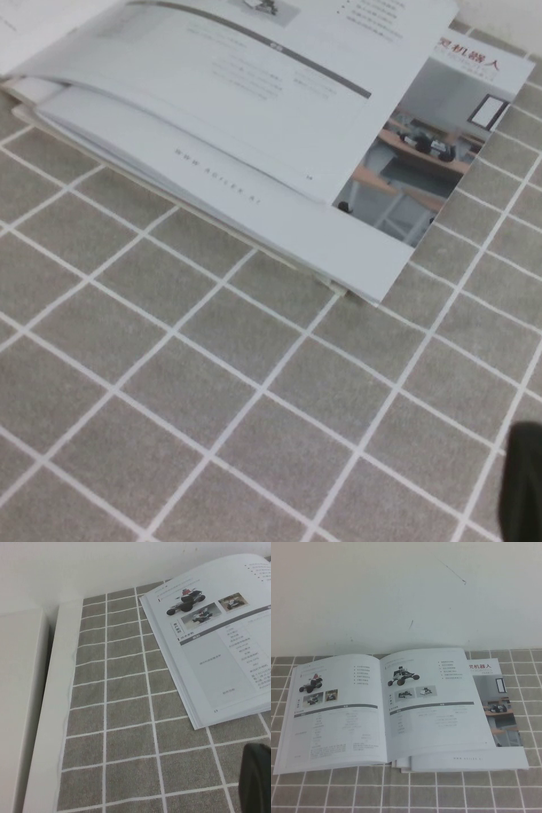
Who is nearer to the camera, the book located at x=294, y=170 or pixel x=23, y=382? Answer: pixel x=23, y=382
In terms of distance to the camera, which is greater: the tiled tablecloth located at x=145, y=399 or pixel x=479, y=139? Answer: pixel x=479, y=139
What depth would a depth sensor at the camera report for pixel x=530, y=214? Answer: about 41.6 cm
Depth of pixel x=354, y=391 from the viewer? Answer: about 31.0 cm
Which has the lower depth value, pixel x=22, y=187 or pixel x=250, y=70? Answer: pixel x=22, y=187
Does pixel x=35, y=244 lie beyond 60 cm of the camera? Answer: no
